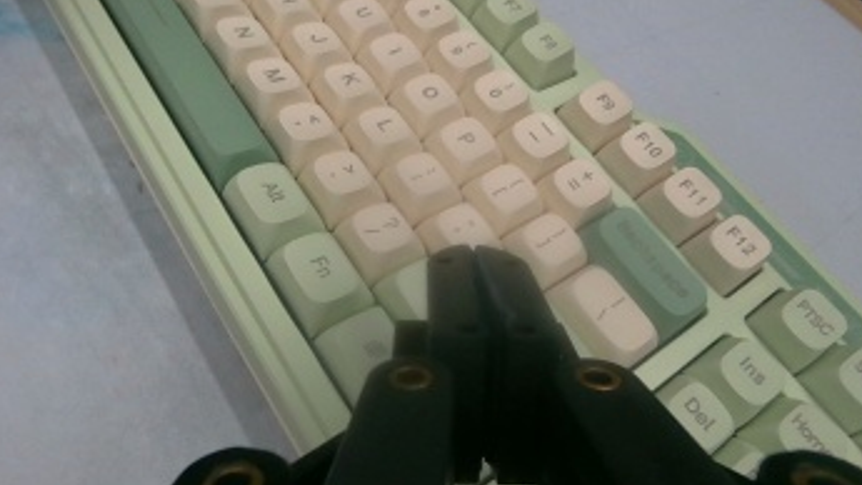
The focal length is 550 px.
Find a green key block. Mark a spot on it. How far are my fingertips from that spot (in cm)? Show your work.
Where the fingertips would meet: pixel (471, 309), depth ~ 11.2 cm
Green key block: pixel (630, 251), depth ~ 14.2 cm
Ahead = object depth - fingertip depth = 14.2 - 11.2 = 3.0 cm
Right of the fingertips ~ 4.4 cm
Down from the fingertips ~ -1.3 cm
Distance = sqrt(ahead**2 + right**2 + down**2) = sqrt(3.0**2 + 4.4**2 + (-1.3)**2) = 5.5 cm
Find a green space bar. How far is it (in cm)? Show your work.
Location: (226, 138)
Edges: (155, 86), (208, 53)
Apparent span = sqrt((208 - 155)**2 + (86 - 53)**2) = 62 px
Real span ~ 1.7 cm
Distance = focal length * real span / apparent span = 550 * 1.7 / 62 = 15.1 cm
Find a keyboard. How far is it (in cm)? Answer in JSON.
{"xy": [368, 121], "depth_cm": 15.0}
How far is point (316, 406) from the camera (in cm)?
11.7
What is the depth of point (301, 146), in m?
0.141
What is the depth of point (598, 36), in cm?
25.2
